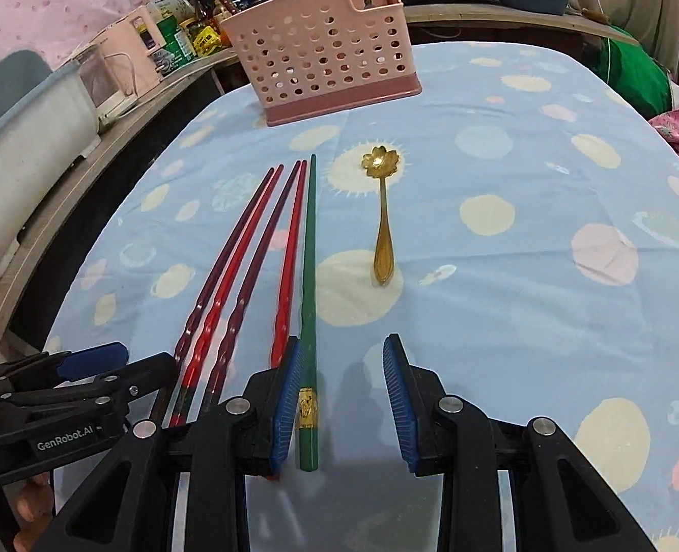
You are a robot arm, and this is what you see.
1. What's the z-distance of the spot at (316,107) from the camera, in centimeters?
31.7 cm.
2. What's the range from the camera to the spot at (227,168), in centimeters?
30.8 cm.
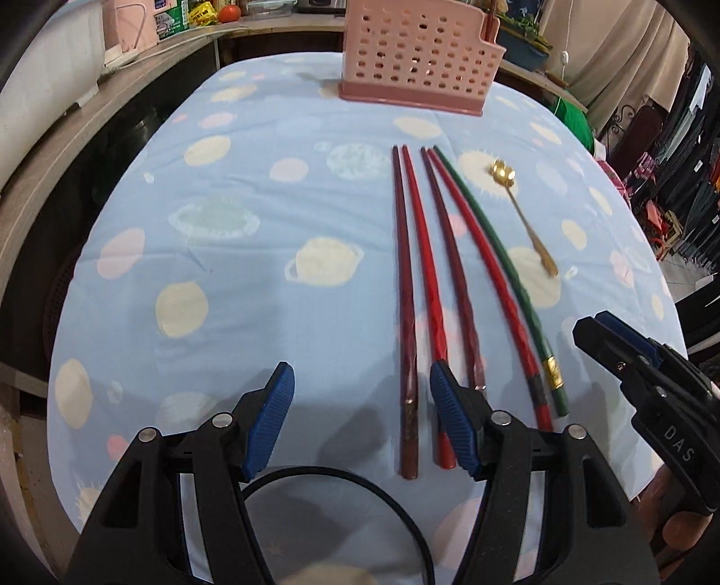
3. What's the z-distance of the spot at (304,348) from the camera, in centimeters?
13.4 cm.
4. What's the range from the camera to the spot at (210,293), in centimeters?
14.1 cm.
